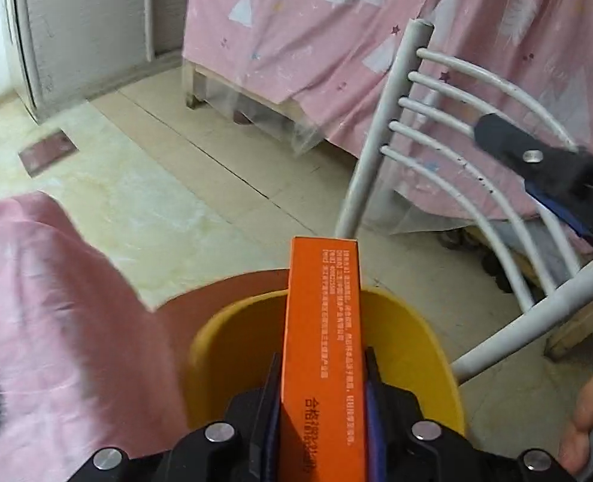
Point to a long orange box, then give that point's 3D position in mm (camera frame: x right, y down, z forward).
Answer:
[324,373], at (8, 37, 99)

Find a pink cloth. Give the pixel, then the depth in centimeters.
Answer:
[9,343], 15.0 centimeters

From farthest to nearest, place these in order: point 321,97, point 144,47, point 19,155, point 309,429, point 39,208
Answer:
1. point 144,47
2. point 19,155
3. point 321,97
4. point 39,208
5. point 309,429

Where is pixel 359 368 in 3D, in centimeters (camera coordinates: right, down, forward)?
(1.8, 3.6, 10.0)

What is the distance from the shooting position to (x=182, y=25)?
192.8cm

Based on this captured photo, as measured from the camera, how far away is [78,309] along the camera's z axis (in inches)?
7.41

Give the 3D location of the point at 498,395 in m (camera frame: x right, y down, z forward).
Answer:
(0.613, 0.462, 0.925)

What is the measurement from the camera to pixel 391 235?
128.4 centimetres

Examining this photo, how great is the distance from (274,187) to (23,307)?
1.24 meters

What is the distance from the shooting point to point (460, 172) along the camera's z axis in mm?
992

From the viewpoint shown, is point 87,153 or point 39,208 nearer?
point 39,208

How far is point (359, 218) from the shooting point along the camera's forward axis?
550 millimetres

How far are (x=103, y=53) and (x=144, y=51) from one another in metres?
0.27

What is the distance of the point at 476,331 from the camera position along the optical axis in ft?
3.55

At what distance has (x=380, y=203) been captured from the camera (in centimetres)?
121.1

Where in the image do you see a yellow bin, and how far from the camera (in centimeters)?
[398,337], 35.1 centimeters

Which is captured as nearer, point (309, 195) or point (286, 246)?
point (286, 246)

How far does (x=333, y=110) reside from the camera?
1159 millimetres

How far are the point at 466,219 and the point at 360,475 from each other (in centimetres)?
106.8

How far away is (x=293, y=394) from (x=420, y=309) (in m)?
1.11
